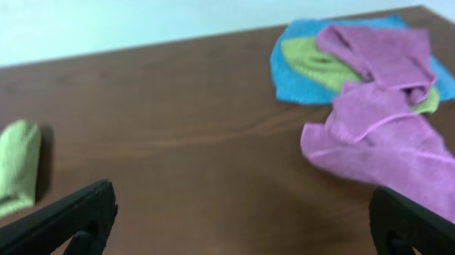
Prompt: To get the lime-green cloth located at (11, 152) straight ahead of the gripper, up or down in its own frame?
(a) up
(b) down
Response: b

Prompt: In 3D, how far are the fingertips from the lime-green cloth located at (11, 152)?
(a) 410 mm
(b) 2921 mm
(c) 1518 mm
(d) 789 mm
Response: a

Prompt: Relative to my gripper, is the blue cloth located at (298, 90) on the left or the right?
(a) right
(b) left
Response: a

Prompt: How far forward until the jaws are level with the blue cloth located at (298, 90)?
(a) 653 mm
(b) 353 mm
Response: b

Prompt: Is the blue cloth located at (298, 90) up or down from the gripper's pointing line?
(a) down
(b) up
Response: a

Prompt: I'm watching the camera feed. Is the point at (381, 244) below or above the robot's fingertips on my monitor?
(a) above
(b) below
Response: b

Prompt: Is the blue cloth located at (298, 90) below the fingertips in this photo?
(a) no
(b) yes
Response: a

